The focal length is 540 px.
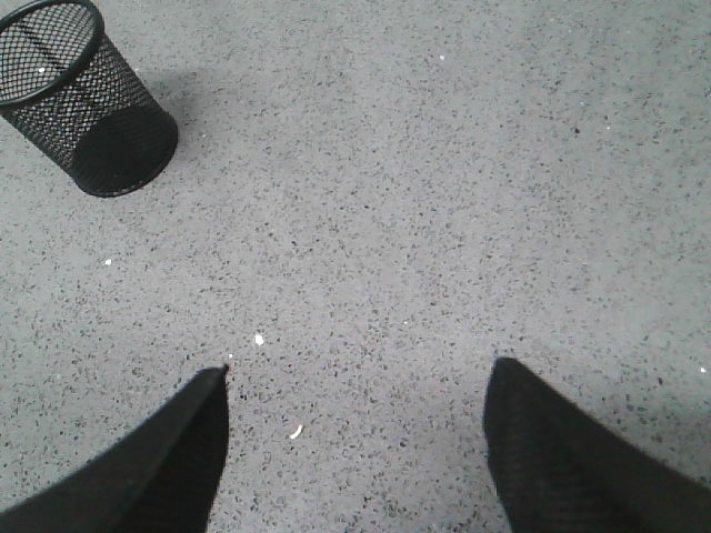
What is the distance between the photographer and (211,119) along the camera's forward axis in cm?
39.8

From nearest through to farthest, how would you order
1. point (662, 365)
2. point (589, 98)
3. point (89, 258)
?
point (662, 365), point (589, 98), point (89, 258)

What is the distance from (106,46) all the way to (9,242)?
16.1 cm

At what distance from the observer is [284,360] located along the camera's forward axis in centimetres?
29.6

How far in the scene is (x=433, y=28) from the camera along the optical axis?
394 millimetres

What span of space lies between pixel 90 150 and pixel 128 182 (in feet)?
0.120

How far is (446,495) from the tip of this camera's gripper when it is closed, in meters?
0.157

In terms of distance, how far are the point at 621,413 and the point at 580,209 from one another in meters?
0.111

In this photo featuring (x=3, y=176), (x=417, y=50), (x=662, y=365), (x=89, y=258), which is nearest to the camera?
(x=662, y=365)

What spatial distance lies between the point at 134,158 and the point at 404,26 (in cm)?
21.3

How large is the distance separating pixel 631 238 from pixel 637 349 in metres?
0.061

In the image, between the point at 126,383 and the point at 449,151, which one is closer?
the point at 126,383

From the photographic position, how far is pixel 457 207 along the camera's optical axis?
0.319 metres

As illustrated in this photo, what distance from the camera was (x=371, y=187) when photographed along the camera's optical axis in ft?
1.113

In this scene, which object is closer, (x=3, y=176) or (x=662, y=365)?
(x=662, y=365)

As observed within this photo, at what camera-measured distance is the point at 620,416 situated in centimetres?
24.9

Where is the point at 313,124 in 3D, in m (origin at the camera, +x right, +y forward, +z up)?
(-0.032, 0.375, 0.089)

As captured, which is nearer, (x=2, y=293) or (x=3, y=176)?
(x=2, y=293)

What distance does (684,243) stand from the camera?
0.281m

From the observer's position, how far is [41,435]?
0.305 m

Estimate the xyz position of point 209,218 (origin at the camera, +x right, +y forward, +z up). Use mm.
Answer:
(-98, 354, 24)

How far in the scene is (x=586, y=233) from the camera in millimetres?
294

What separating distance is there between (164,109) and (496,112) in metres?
0.244

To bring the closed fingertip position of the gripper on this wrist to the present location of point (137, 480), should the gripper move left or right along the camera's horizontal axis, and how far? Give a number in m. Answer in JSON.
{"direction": "left", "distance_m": 0.030}

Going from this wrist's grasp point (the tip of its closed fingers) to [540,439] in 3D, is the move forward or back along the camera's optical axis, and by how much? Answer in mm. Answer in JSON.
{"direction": "back", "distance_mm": 31}

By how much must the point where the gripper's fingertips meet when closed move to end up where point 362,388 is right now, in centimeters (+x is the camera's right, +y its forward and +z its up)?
(0.1, 16.3, -3.7)

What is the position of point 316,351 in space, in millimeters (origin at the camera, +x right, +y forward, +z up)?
(-24, 295, -52)
